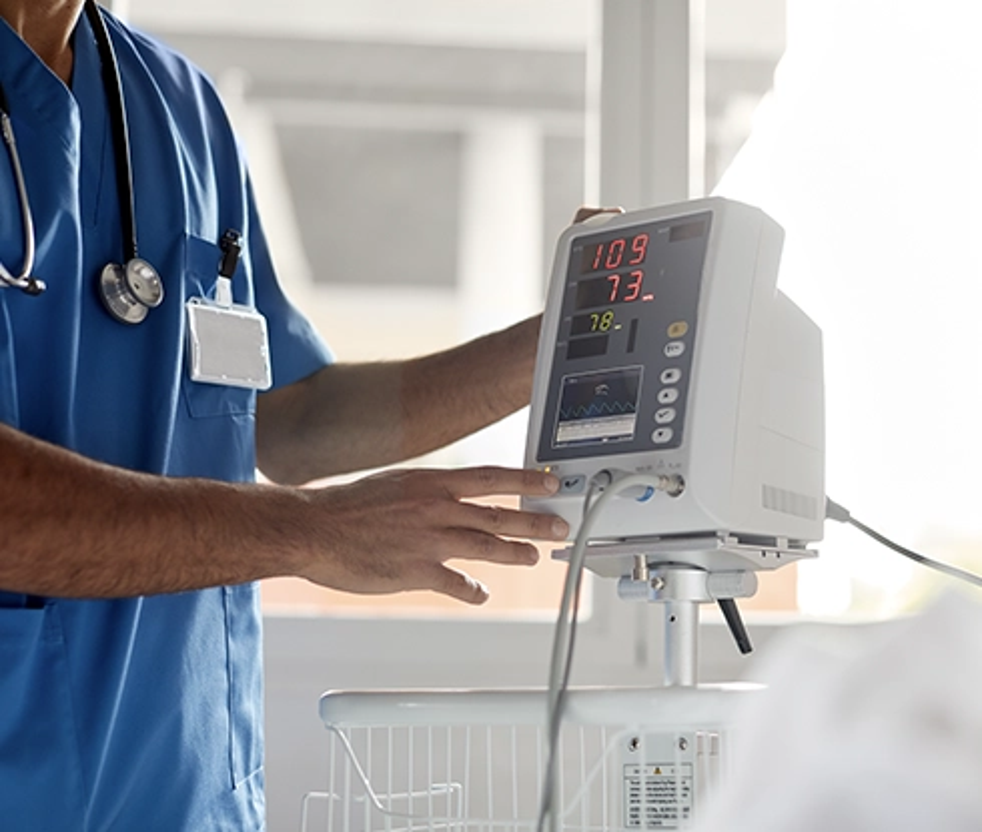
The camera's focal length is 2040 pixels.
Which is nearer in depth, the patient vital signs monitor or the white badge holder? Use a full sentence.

The nearer to the camera, of the patient vital signs monitor and the white badge holder, is the patient vital signs monitor.

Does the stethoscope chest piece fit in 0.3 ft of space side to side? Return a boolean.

true

